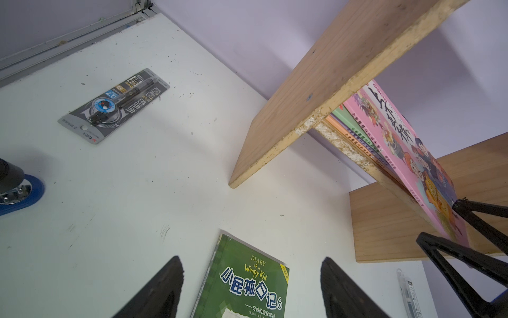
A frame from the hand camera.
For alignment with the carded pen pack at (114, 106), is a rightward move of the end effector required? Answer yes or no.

No.

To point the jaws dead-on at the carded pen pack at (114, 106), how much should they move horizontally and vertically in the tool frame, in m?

Left by 0.229 m and up by 0.033 m.

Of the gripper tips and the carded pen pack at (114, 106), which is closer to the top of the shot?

The carded pen pack at (114, 106).

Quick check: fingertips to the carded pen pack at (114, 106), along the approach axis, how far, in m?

0.241 m.

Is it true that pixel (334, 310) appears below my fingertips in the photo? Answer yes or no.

Yes.

